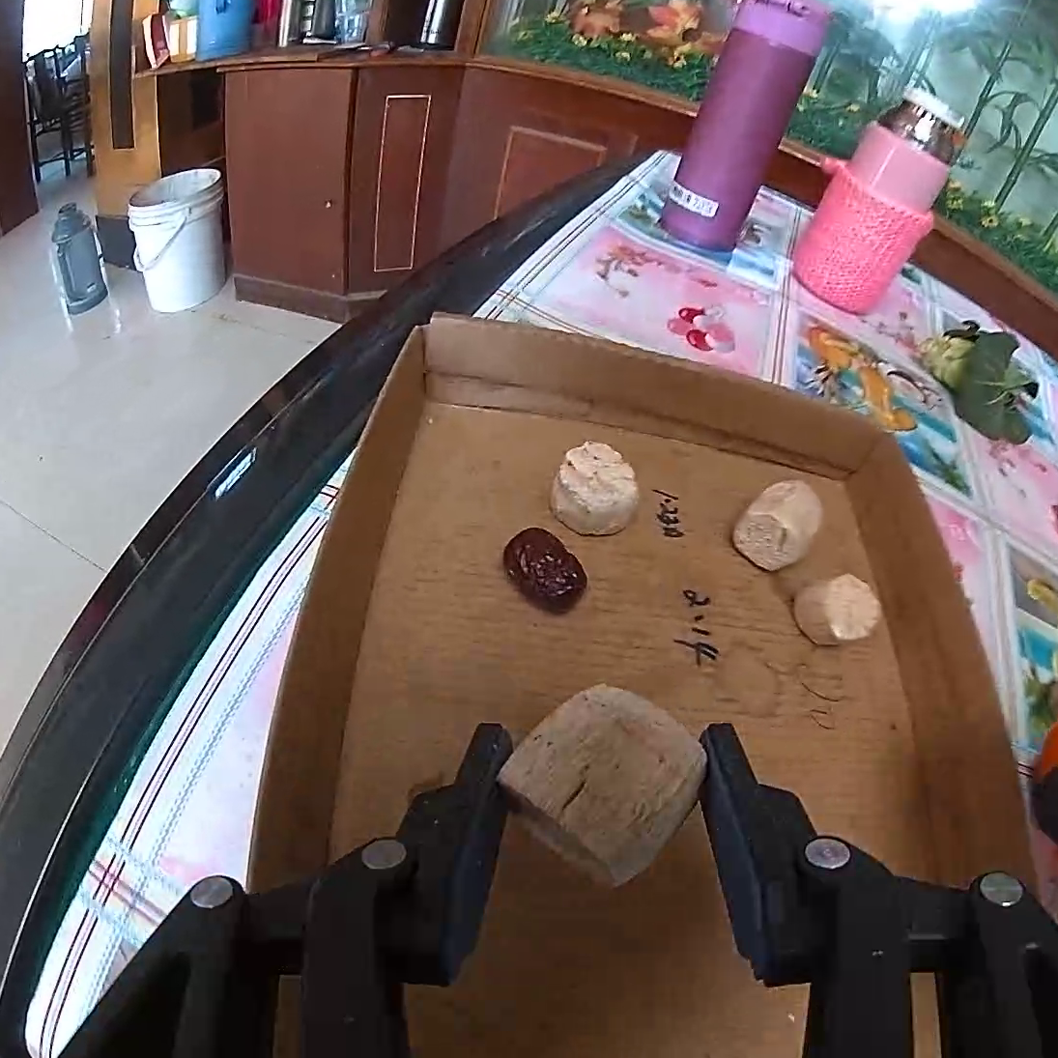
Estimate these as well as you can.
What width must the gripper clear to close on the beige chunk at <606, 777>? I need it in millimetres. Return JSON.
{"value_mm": 32}
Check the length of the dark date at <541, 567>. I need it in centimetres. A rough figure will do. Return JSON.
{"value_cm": 3}
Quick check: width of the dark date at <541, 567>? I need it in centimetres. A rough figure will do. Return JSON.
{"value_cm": 2}
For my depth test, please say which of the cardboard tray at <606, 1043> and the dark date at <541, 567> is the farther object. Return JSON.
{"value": "dark date"}
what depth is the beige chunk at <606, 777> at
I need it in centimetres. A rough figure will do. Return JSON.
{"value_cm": 10}
